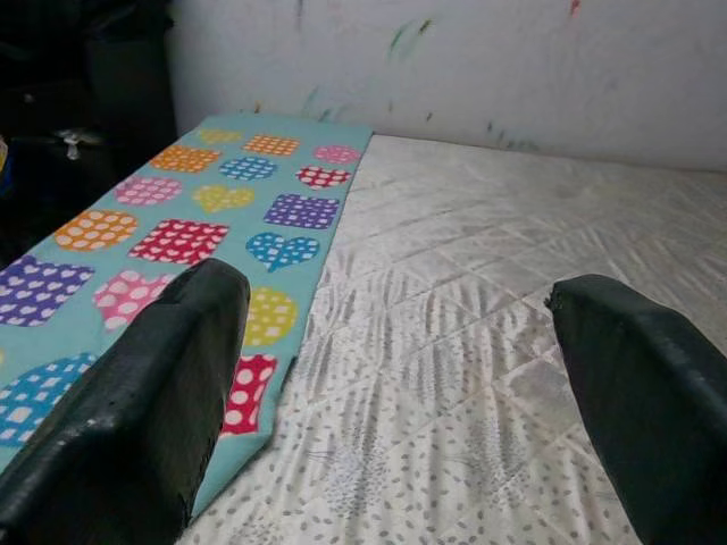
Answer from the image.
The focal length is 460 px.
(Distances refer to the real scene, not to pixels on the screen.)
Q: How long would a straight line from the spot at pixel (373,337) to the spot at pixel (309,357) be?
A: 9.4 cm
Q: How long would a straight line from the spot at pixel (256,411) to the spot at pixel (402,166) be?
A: 84.6 cm
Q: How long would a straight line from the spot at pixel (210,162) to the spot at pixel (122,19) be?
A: 36.0 cm
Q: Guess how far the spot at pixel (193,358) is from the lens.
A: 7.0 cm
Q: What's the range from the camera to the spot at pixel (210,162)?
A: 108.7 cm
